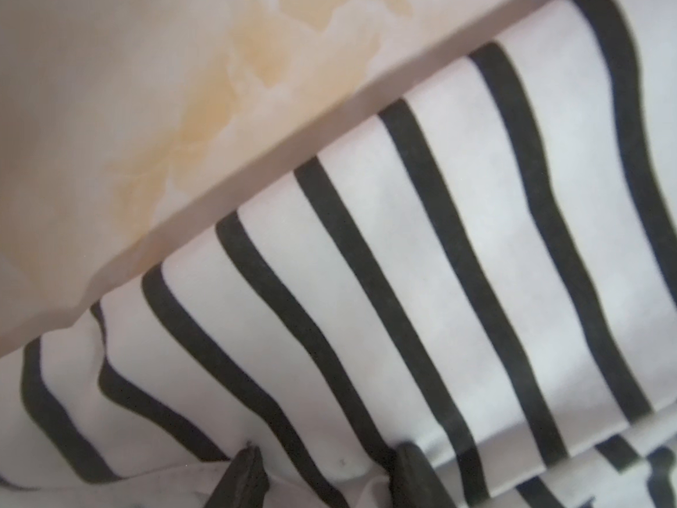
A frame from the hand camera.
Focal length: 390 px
In camera coordinates, point <170, 140> has a depth of 8.0 cm.
Checking point <542, 467> against point <513, 95>, the one with less depth is point <513, 95>.
Looking through the camera, point <402, 61> is about 7.5 cm away.
Point <193, 425> is at a depth of 8.9 cm.
Point <585, 55> sits 6.9 cm from the camera.
The Euclidean distance from point <170, 140> to point <585, 55> measures 7.9 cm.
The vector from point <542, 467> to point <402, 61> has a length of 9.0 cm.
The image puts point <506, 312> at a depth of 8.4 cm.
